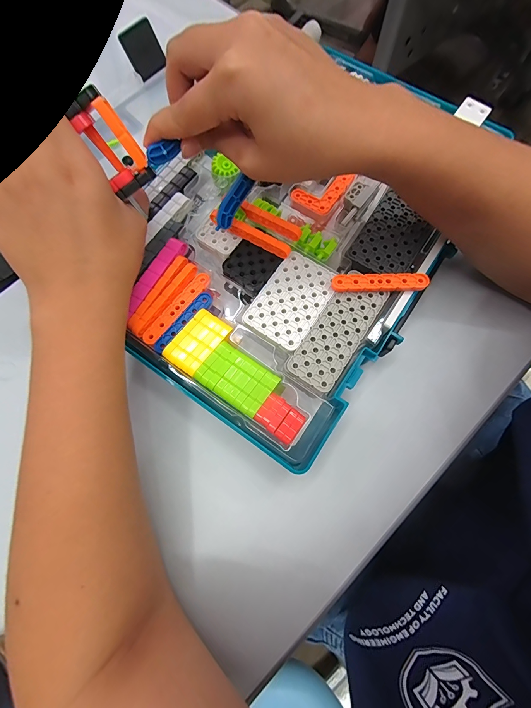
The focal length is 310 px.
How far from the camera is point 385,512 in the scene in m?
0.235

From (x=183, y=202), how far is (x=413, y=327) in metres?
0.235

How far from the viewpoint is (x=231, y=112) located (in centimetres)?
16.0

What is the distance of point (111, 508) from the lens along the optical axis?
17.8 cm

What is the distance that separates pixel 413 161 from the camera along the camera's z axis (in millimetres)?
179

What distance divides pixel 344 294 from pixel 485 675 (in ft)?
0.783

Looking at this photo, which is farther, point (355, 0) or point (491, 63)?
point (355, 0)

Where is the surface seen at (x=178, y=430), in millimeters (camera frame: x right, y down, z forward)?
(-74, 65, 262)

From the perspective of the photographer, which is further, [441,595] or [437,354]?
[437,354]

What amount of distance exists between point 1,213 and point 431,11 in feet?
5.103

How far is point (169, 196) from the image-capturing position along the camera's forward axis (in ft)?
0.886

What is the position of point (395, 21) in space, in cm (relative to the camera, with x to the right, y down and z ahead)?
(32.6, -83.7, 77.3)

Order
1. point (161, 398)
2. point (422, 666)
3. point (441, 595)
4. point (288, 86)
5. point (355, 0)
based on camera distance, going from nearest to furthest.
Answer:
point (288, 86) < point (422, 666) < point (441, 595) < point (161, 398) < point (355, 0)

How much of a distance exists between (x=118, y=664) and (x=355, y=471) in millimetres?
185

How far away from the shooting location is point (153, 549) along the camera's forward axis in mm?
212

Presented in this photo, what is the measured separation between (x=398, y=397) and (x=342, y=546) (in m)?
0.125

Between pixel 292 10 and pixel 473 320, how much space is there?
1.549 metres

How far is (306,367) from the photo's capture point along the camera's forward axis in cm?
23.4

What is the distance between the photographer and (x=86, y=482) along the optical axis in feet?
0.564

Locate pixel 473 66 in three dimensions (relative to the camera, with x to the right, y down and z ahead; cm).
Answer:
(78.8, -109.0, 116.6)

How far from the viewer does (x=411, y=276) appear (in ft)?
0.801

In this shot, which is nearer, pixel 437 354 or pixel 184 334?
pixel 184 334

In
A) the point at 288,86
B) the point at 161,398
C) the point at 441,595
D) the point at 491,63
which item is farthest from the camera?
the point at 491,63
